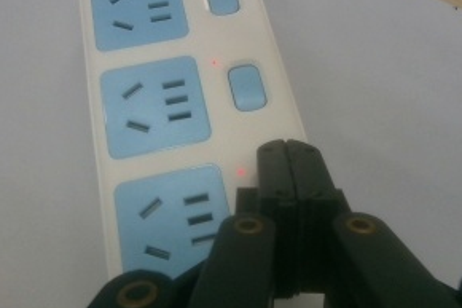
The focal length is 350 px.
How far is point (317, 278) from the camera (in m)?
0.08
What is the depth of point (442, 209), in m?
0.14
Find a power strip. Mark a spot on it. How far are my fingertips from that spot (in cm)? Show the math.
Where the fingertips would meet: pixel (281, 173), depth ~ 11.2 cm
Power strip: pixel (191, 101), depth ~ 12.1 cm
Ahead = object depth - fingertip depth = 12.1 - 11.2 = 0.9 cm
Right of the fingertips ~ -3.1 cm
Down from the fingertips ~ -2.5 cm
Total distance = sqrt(ahead**2 + right**2 + down**2) = sqrt(0.9**2 + (-3.1)**2 + (-2.5)**2) = 4.1 cm
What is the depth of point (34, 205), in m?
0.14
